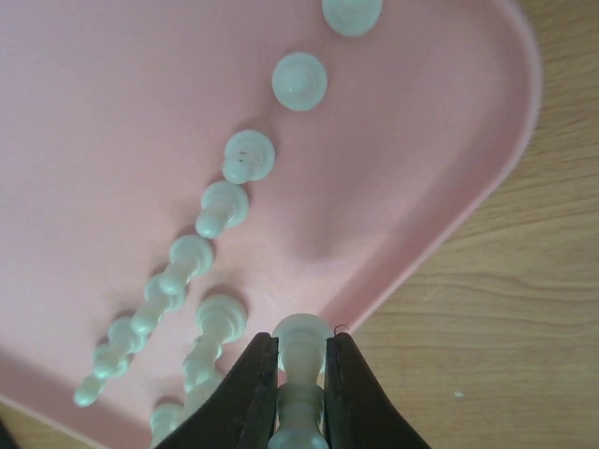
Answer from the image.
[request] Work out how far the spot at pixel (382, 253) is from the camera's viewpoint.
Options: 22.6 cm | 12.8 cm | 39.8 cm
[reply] 12.8 cm
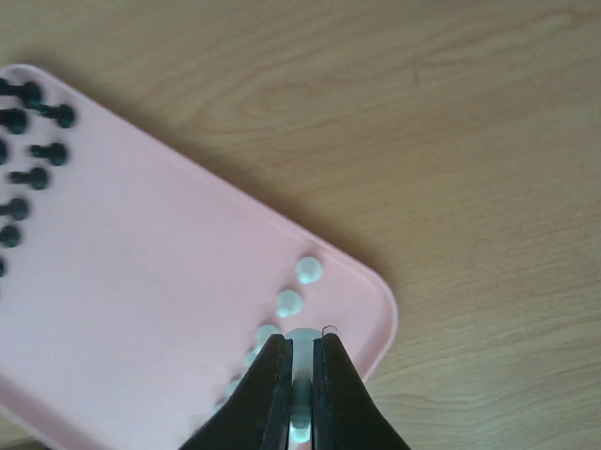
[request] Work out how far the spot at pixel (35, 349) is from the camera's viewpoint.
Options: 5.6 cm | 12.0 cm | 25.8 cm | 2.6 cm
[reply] 25.8 cm
